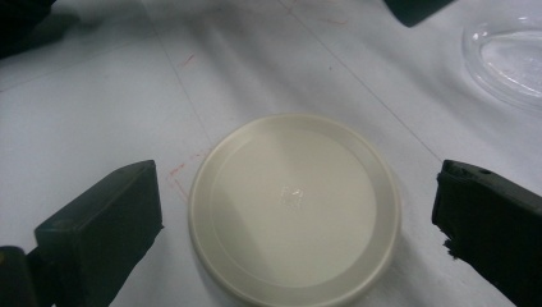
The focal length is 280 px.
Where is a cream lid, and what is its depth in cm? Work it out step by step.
Pixel: (294, 207)
Endpoints: (189, 210), (399, 210)
Size in the image = 399 - 189 = 210 px
Actual size ≈ 9.1 cm
Depth = focal length × actual size / size in the image = 280 × 9.1 / 210 = 12.1 cm
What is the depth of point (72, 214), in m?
0.059
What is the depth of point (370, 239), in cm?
11.4
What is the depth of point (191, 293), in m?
0.109
